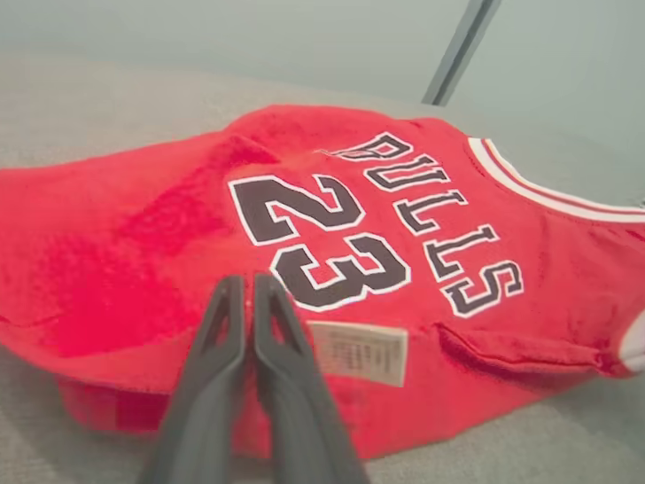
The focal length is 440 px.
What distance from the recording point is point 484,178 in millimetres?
343

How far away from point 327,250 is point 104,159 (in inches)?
4.88

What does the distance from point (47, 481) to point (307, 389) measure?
11.6 cm

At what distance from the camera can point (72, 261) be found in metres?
0.17

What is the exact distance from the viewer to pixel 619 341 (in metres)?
0.22

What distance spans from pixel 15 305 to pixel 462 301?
0.684 ft

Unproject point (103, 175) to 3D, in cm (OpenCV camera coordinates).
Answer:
(-10.4, -3.1, 19.5)

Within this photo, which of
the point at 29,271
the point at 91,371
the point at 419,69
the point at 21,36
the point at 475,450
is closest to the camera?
the point at 91,371

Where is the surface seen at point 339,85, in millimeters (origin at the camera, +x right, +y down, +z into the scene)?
(29, -279, 789)

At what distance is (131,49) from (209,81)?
1.100 feet

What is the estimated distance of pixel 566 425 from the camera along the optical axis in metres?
0.23

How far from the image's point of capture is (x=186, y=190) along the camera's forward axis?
0.21m

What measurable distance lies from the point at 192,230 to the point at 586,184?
43.5 cm

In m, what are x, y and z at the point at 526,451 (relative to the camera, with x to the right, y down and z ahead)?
(0.090, 0.094, 0.211)

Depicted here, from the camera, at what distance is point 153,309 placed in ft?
0.56

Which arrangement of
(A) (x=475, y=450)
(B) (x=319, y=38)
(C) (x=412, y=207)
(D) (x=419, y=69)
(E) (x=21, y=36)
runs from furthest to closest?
(D) (x=419, y=69) > (B) (x=319, y=38) > (E) (x=21, y=36) > (C) (x=412, y=207) > (A) (x=475, y=450)

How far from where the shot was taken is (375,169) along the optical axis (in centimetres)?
29.8

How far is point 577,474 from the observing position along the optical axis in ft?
0.70

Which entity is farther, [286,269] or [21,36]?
[21,36]

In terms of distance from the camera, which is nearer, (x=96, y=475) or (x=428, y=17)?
(x=96, y=475)

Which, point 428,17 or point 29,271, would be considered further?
point 428,17

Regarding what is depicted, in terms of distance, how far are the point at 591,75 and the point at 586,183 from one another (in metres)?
0.63

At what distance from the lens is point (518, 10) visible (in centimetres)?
81.2
